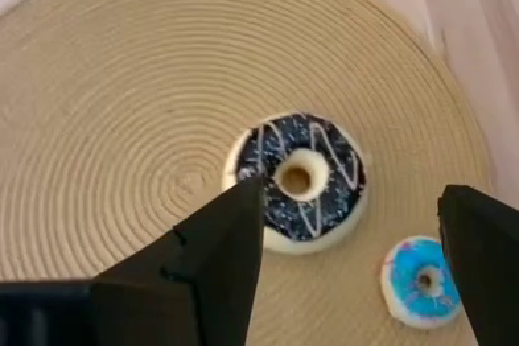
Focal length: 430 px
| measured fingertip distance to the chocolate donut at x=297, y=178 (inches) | 6 |
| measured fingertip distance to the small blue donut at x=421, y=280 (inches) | 6 |
